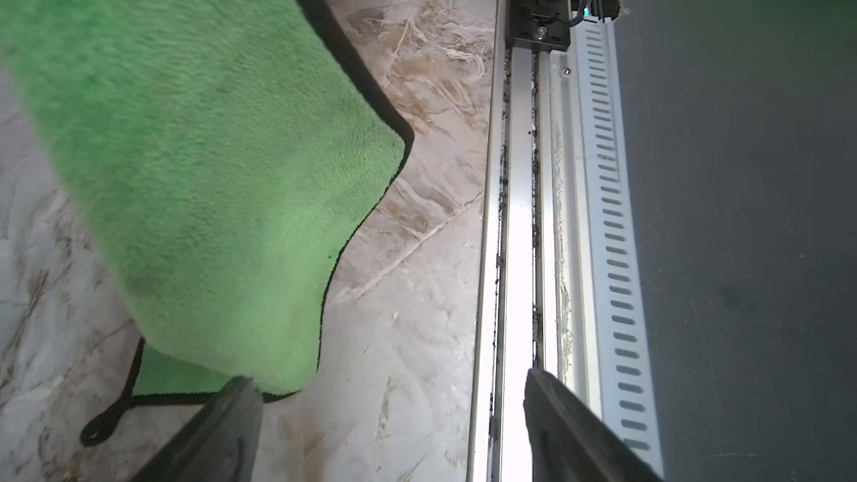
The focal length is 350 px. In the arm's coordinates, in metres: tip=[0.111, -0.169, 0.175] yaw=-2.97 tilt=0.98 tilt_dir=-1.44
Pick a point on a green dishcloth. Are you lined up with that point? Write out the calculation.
Green dishcloth: at (227, 138)
Spot straight below the gripper: (381, 395)
Gap right in the image ≈ -0.049 m
Gap up in the image ≈ 0.059 m
Image right, in the arm's axes = (cos(yaw), sin(yaw)) = (cos(-2.97), sin(-2.97)) = (-0.985, -0.171)
Image up, in the arm's axes = (-sin(yaw), cos(yaw)) = (0.171, -0.985)
Move = gap right · image right + gap up · image up = -0.049 · (-0.985, -0.171) + 0.059 · (0.171, -0.985) = (0.058, -0.050) m
New position = tip + move = (0.111, -0.169) + (0.058, -0.050) = (0.169, -0.219) m
Length of the move = √(0.058² + (-0.050)²) = 0.077 m
Lined up (within 0.02 m)? 0.077 ≥ 0.02, so no
